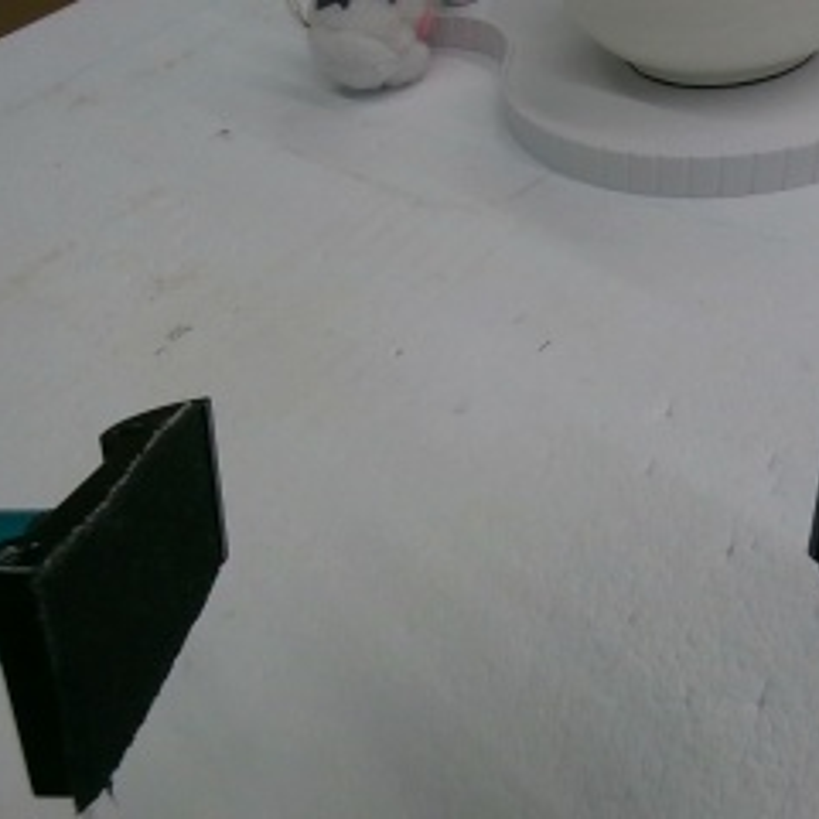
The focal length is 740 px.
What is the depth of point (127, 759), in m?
0.156
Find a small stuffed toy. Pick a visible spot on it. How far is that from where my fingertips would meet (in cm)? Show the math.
Where the fingertips would meet: at (498, 452), depth ≈ 11.2 cm
Small stuffed toy: at (387, 59), depth ≈ 33.1 cm
Forward = object depth − fingertip depth = 33.1 − 11.2 = 21.9 cm
Right of the fingertips ≈ -3.2 cm
Down from the fingertips ≈ -16.3 cm
Total distance = √(forward² + right² + down²) = √(21.9² + (-3.2)² + (-16.3)²) = 27.5 cm
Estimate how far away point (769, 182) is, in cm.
24.2
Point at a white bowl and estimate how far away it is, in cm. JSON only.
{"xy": [694, 42], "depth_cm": 24.6}
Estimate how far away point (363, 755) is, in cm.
14.8
